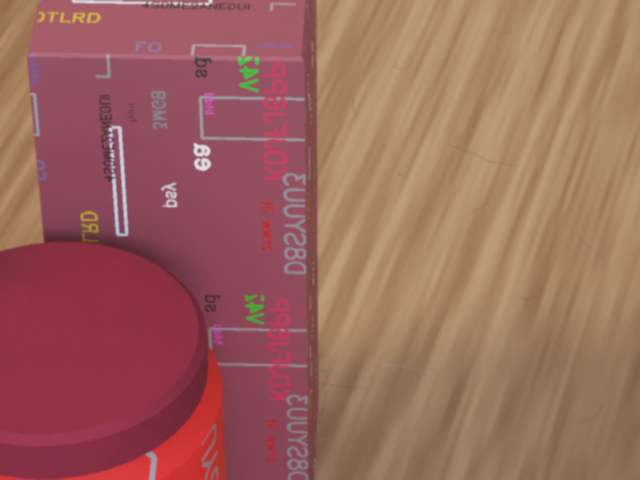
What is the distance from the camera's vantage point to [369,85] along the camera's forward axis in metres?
0.949

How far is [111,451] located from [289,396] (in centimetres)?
10.4

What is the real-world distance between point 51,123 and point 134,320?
0.184 feet

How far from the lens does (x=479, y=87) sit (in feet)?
3.110

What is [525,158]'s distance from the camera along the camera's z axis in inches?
35.97

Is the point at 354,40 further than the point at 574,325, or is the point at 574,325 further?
the point at 354,40

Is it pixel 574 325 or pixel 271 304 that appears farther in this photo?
pixel 574 325

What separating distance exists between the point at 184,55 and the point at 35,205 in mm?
267

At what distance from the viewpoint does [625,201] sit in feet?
2.933

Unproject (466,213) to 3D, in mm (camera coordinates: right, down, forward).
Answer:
(51, -9, 889)

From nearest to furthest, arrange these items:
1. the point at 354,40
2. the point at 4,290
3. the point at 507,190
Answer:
1. the point at 4,290
2. the point at 507,190
3. the point at 354,40

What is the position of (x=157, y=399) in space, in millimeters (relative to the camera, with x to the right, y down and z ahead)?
(-39, 39, 616)

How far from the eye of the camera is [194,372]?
24.64 inches

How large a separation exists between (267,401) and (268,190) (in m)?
0.075

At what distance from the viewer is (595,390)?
0.817 metres

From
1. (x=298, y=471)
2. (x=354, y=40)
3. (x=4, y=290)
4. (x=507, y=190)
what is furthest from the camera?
(x=354, y=40)

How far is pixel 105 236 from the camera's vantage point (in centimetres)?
67.4

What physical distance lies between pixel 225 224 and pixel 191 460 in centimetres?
7.1

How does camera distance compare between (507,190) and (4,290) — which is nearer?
(4,290)

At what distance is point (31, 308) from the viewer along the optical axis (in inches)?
25.29

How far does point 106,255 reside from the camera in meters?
0.659

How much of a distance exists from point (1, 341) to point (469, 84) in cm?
35.4

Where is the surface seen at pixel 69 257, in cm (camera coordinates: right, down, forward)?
(-6.5, 0.5, 65.8)
